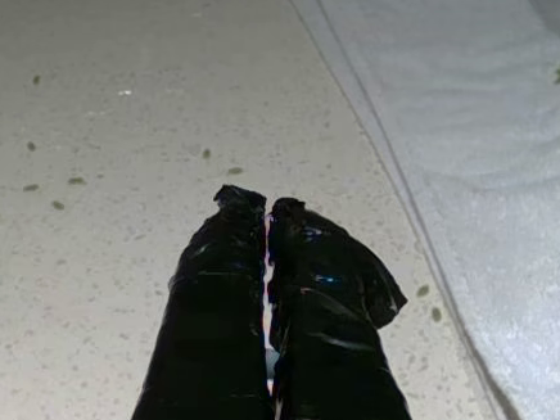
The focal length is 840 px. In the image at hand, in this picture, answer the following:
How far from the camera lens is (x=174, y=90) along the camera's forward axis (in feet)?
1.766

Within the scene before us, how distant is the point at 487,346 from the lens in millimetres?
380

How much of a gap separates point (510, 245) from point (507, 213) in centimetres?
2.4

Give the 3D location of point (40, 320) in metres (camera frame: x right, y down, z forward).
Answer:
(-0.118, 0.054, 0.398)

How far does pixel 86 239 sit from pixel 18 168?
77mm

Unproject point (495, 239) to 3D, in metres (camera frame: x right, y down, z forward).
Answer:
(0.105, 0.016, 0.434)

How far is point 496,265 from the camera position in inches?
16.57

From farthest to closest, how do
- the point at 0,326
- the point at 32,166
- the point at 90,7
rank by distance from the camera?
the point at 90,7 → the point at 32,166 → the point at 0,326

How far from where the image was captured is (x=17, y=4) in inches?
24.41

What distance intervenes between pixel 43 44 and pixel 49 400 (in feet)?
0.992

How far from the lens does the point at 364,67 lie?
1.803 feet

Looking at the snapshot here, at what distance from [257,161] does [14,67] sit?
19.4cm

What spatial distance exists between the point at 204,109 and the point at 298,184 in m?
0.090

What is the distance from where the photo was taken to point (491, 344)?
382 millimetres

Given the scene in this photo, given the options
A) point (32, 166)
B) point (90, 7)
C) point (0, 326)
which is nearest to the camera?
point (0, 326)

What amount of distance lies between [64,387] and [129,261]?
83 mm

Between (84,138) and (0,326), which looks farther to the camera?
(84,138)

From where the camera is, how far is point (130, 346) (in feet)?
1.269

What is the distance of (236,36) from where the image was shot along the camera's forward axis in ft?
1.919

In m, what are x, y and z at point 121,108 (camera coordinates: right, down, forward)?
(-0.101, -0.063, 0.525)

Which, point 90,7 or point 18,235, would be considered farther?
point 90,7

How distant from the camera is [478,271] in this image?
41.6 cm

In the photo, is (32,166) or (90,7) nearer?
(32,166)
